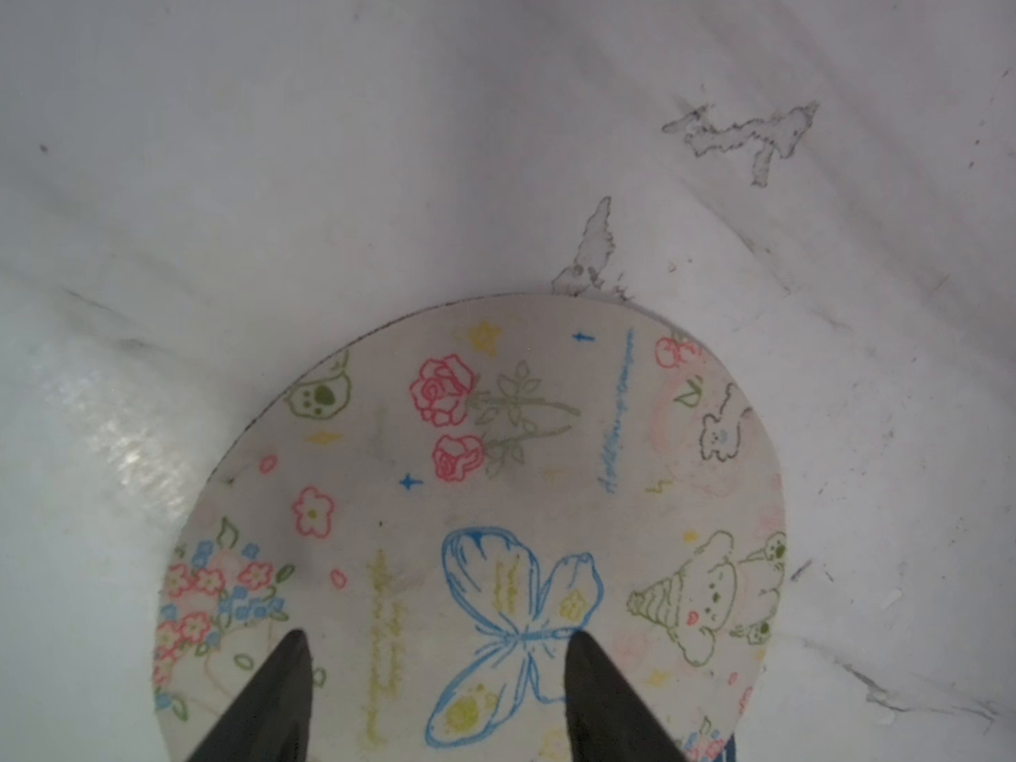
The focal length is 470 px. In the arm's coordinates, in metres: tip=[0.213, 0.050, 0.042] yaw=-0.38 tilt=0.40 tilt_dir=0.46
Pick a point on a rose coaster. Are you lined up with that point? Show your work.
Rose coaster: at (509, 480)
Going straight down, the gripper lands at: (422, 588)
Gap right in the image ≈ 0.024 m
Gap up in the image ≈ 0.024 m
Image right, in the arm's axes = (cos(yaw), sin(yaw)) = (cos(-0.38), sin(-0.38)) = (0.929, -0.371)
Image up, in the arm's axes = (-sin(yaw), cos(yaw)) = (0.371, 0.929)
Move = gap right × image right + gap up × image up = 0.024 × (0.929, -0.371) + 0.024 × (0.371, 0.929) = (0.031, 0.013) m
New position = tip + move = (0.213, 0.050) + (0.031, 0.013) = (0.244, 0.063) m
Length of the move = √(0.031² + 0.013²) = 0.034 m
Lined up (within 0.02 m)? 0.034 ≥ 0.02, so no
